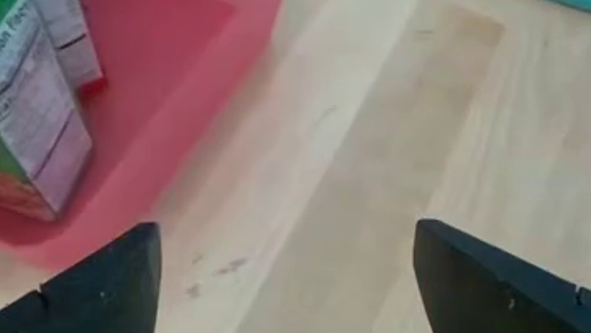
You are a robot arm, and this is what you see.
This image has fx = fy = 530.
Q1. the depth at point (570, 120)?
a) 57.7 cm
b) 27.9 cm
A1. b)

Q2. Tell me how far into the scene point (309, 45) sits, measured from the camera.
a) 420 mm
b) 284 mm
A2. b)

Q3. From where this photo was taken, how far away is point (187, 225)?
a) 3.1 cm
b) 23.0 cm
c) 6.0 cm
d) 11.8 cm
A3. b)

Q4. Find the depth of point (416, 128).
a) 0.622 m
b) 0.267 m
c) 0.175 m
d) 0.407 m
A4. b)

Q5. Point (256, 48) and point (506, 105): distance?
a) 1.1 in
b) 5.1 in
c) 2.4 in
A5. b)

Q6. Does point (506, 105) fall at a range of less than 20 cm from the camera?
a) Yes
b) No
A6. b)

